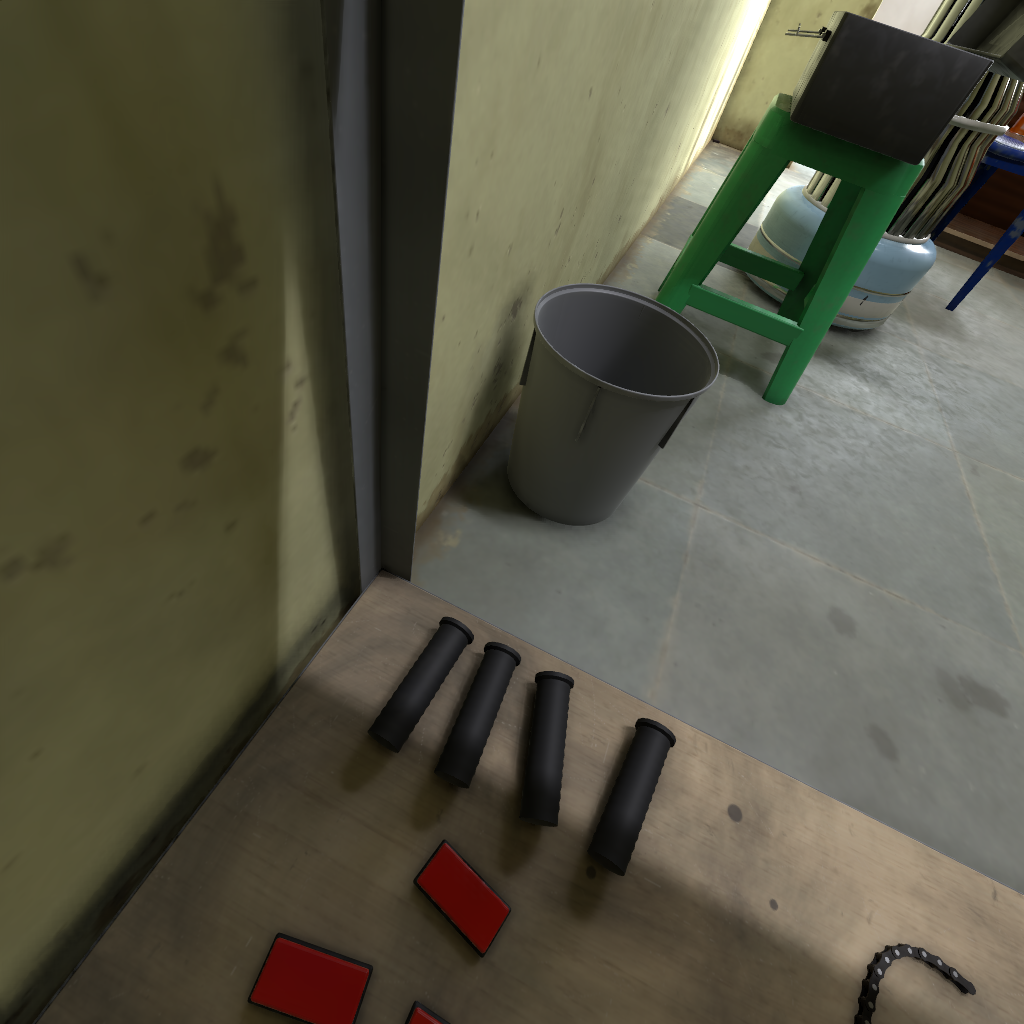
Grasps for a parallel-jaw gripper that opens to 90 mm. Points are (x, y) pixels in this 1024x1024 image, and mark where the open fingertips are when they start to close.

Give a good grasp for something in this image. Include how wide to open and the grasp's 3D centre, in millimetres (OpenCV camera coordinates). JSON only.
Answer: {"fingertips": [[398, 671], [446, 700]], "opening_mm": 53, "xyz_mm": [-82, 160, 443]}

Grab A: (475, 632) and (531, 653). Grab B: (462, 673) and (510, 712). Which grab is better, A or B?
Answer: B

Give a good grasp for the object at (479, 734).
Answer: [[450, 702], [503, 726]]

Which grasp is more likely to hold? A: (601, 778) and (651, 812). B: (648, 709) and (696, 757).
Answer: A

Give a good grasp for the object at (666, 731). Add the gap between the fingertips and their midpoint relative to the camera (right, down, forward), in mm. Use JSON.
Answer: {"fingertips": [[601, 775], [654, 811]], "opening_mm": 53, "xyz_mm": [101, 247, 422]}

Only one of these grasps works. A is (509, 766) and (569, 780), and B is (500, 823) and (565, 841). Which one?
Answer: A

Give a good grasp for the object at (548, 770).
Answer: [[514, 742], [569, 753]]

